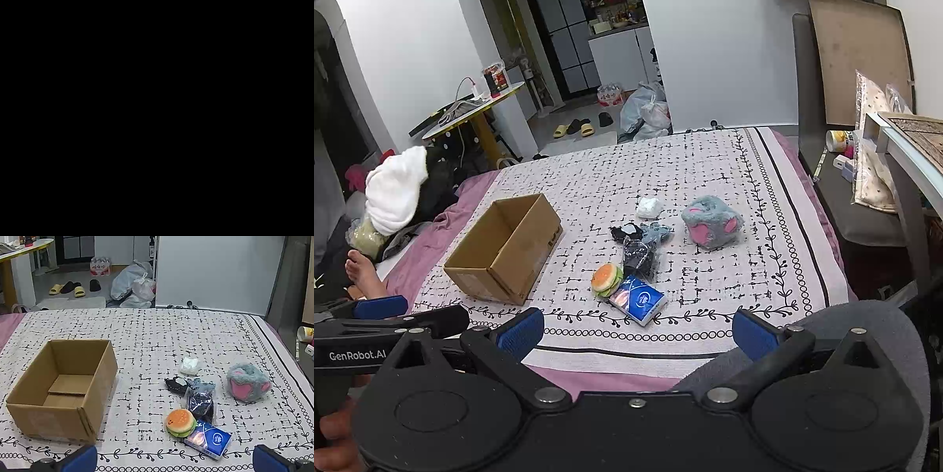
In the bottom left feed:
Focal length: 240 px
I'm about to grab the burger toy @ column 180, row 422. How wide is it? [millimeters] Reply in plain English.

The burger toy @ column 180, row 422 measures 55 millimeters across.

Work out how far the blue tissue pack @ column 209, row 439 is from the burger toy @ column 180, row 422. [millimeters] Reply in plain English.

The vector from the blue tissue pack @ column 209, row 439 to the burger toy @ column 180, row 422 has a length of 59 millimeters.

